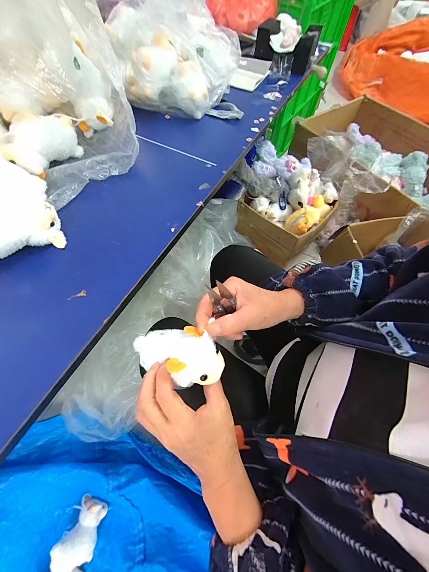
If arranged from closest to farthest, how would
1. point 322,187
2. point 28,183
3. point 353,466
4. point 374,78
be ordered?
1. point 353,466
2. point 28,183
3. point 322,187
4. point 374,78

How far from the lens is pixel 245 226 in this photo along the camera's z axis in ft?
2.865

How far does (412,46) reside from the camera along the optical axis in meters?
1.727

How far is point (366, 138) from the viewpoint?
108.4 cm

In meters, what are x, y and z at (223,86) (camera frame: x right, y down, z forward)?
(0.019, -0.433, 0.495)

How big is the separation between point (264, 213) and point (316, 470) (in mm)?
712

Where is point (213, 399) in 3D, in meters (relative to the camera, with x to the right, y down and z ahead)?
(-0.001, 0.122, 0.265)

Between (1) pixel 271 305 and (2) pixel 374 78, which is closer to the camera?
(1) pixel 271 305

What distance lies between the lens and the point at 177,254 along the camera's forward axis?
638 millimetres

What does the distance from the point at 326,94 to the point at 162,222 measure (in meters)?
1.542

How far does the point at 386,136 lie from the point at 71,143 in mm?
1298

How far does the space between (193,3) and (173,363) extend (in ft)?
2.081

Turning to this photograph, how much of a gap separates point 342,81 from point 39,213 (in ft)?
7.474

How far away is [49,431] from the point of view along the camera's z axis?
66.7 centimetres

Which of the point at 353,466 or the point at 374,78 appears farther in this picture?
the point at 374,78

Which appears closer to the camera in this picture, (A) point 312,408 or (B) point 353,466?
(B) point 353,466

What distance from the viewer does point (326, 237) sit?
0.996 metres

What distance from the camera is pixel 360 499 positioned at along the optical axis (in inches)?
6.69

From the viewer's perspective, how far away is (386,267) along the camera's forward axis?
0.320m

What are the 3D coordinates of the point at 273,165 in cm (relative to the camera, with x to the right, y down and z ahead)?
(21.0, -42.8, 82.1)

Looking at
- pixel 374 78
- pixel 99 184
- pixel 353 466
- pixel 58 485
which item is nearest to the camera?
pixel 353 466

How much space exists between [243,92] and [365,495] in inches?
28.29

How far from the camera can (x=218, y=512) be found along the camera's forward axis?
9.52 inches
